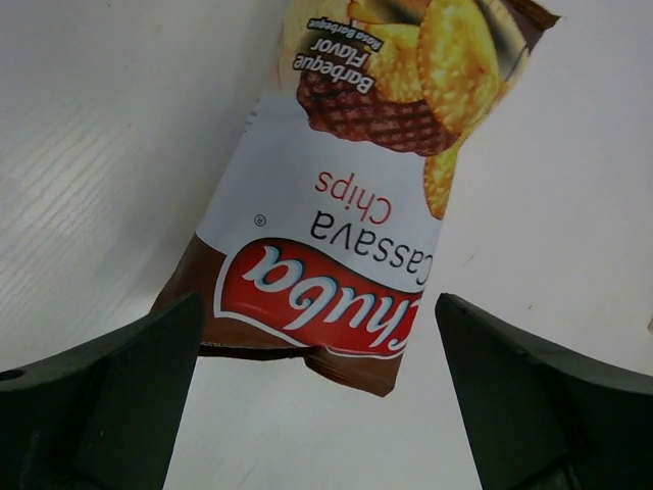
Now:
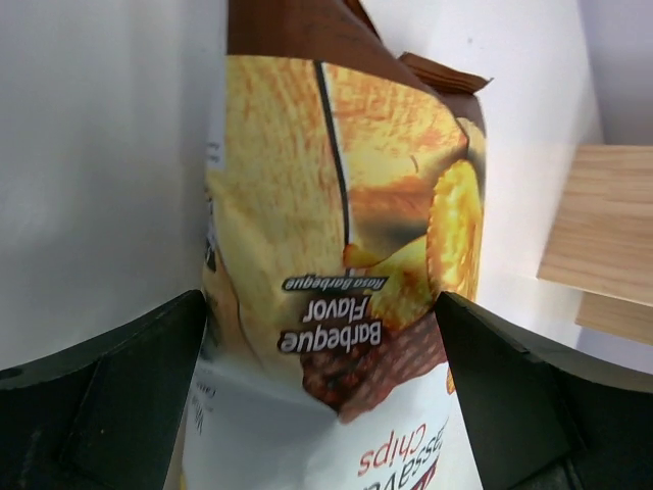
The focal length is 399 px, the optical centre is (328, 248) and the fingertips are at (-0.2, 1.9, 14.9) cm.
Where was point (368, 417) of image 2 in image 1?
[334, 141]
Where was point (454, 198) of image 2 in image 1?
[450, 14]
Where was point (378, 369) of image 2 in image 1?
[355, 111]
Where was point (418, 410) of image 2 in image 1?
[385, 183]
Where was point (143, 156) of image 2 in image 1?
out of view
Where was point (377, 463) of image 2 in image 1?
[334, 194]
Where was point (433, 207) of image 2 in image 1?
[428, 9]
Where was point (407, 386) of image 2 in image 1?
[380, 151]
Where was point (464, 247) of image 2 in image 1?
[458, 64]
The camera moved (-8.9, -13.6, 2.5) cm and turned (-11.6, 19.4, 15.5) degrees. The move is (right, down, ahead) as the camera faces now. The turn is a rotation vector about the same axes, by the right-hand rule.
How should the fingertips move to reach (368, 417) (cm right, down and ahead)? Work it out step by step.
Same point in image 1: (334, 141)
Lens distortion: small
Corrected for the turn = (334, 141) rotated by (11.6, -19.4, -15.5) degrees = (143, 60)
Disparity in y = 60 - 417 = -357 px
Pixels from centre = 60 - 248 = -188 px
Depth = (focal length * move down - pixels from centre * move ahead) / disparity = (399 * (-13.6) - (-188) * 2.5) / (-357) = (-5426.4 - (-470)) / (-357) = -4956.4 / (-357) = 13.9 cm
Right of the camera = (x - centre x) * depth / focal length = (368 - 328) * 13.9 / 399 = 1.4 cm
Down from the camera = (y - centre y) * depth / focal length = (417 - 248) * 13.9 / 399 = 5.9 cm
From the fingertips = (right, down, depth) - fingertips = (1.4, 5.9, 13.9) - (-0.2, 1.9, 14.9) = (1.6, 4.0, -1.0) cm
Is that point where the fingertips would close? maybe
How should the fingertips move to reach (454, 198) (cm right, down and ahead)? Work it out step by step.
Same point in image 1: (450, 14)
Lens distortion: small
Corrected for the turn = (450, 14) rotated by (11.6, -19.4, -15.5) degrees = (233, -114)
Disparity in y = -114 - 198 = -312 px
Pixels from centre = -114 - 248 = -362 px
Depth = (focal length * move down - pixels from centre * move ahead) / disparity = (399 * (-13.6) - (-362) * 2.5) / (-312) = (-5426.4 - (-905)) / (-312) = -4521.4 / (-312) = 14.5 cm
Right of the camera = (x - centre x) * depth / focal length = (454 - 328) * 14.5 / 399 = 4.6 cm
Down from the camera = (y - centre y) * depth / focal length = (198 - 248) * 14.5 / 399 = -1.8 cm
From the fingertips = (right, down, depth) - fingertips = (4.6, -1.8, 14.5) - (-0.2, 1.9, 14.9) = (4.8, -3.7, -0.4) cm
Is that point where the fingertips would close? no
